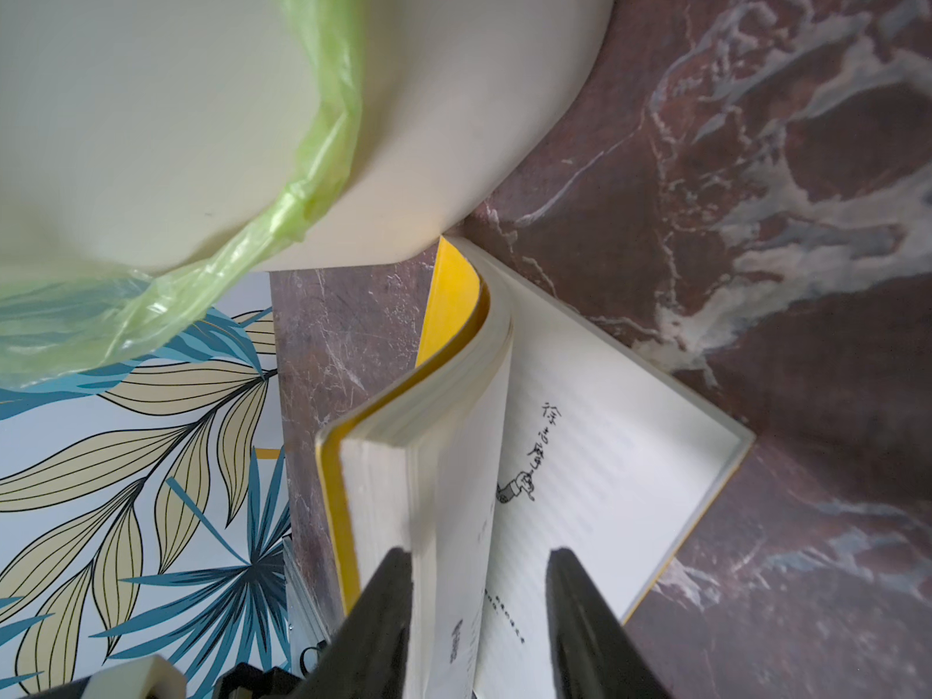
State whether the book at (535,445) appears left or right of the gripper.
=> Right.
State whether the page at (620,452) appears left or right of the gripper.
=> Right.
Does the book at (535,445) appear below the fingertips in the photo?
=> No.
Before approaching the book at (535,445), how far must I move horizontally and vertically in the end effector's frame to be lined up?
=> 2.4 centimeters to the right / 2.4 centimeters down.
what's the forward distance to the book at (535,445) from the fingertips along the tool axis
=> 7.0 centimeters.
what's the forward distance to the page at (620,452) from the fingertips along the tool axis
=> 4.4 centimeters.
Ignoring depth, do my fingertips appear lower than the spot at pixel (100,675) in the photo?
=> No.
